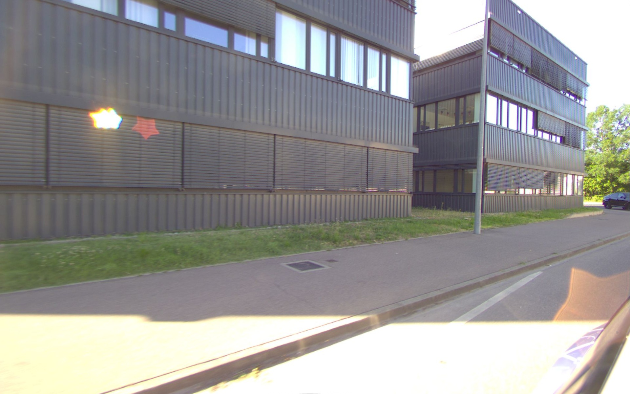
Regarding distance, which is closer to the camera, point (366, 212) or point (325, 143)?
point (325, 143)

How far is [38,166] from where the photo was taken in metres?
6.20

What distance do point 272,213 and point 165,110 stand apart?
3.77 metres

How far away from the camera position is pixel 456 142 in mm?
17867

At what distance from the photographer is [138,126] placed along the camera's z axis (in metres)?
7.20

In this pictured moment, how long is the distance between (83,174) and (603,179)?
62706mm

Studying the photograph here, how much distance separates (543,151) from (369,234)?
716 inches

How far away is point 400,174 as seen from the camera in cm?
1246

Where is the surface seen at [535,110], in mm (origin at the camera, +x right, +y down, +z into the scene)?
(13922, -4971, 20229)

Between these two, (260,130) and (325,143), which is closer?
(260,130)

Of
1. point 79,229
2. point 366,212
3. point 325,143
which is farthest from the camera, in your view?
point 366,212

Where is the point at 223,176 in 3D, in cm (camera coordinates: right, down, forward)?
(-224, -41, 834)

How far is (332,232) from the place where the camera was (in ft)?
27.8

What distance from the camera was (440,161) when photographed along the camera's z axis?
1843cm

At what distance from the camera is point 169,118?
7.48 metres

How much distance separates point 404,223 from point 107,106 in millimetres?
8845

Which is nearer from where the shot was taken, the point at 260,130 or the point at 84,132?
the point at 84,132

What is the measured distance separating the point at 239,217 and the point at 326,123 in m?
4.06

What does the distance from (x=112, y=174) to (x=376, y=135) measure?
27.5 ft

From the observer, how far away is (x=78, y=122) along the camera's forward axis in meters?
6.55

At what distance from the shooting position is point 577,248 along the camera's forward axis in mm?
8371

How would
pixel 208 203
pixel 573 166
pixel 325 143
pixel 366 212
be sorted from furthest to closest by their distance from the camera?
pixel 573 166 > pixel 366 212 > pixel 325 143 > pixel 208 203

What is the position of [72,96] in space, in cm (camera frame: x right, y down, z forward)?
(-480, -188, 654)
